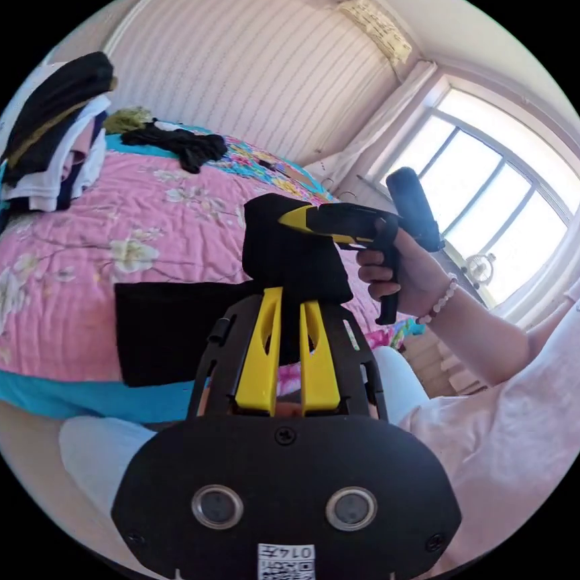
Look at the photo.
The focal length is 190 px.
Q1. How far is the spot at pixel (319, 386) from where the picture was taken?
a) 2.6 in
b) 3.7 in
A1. a

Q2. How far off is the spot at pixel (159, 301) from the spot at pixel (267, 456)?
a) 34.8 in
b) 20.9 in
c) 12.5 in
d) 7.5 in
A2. c

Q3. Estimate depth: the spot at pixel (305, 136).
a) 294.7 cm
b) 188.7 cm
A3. b

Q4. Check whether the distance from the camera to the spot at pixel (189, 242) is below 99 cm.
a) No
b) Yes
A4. b

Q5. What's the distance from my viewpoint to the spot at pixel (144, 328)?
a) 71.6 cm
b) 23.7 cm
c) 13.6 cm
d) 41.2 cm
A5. b

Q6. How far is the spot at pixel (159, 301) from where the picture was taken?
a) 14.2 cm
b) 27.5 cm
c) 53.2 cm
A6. b

